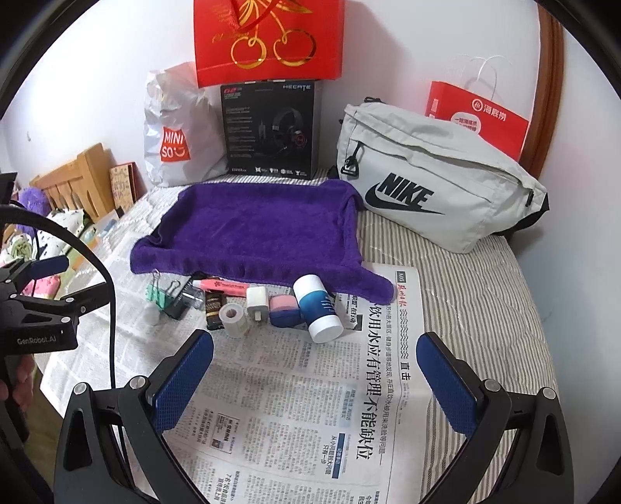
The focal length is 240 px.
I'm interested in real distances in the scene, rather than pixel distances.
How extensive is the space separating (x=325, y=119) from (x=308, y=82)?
13.2 centimetres

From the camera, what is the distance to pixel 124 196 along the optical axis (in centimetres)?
69.7

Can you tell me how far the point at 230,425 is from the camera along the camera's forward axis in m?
0.184

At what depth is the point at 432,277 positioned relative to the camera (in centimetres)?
33.5

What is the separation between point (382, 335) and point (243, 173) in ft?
1.599

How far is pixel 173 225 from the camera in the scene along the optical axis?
37.6 centimetres

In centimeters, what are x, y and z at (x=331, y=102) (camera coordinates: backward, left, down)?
(-46.0, -3.7, -37.3)

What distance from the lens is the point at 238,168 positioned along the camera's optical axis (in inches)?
21.07

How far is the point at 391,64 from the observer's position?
37.7 cm

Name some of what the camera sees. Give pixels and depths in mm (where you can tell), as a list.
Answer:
- tape roll (233, 320): 240 mm
- purple towel (256, 233): 382 mm
- red cherry bag (268, 39)
- blue-and-white bottle (318, 308): 253 mm
- newspaper (311, 407): 204 mm

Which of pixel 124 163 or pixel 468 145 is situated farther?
pixel 124 163

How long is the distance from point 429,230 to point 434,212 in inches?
1.48

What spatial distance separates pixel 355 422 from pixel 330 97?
59.7cm

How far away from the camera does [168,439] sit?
15.9cm

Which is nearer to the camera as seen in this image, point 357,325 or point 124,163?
point 357,325

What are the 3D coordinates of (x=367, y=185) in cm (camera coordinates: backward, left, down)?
(-40.7, -9.3, -14.0)

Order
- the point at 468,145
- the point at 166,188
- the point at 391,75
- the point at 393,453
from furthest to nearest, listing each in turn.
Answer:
the point at 166,188 > the point at 391,75 > the point at 468,145 > the point at 393,453

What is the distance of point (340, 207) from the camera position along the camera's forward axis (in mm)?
413
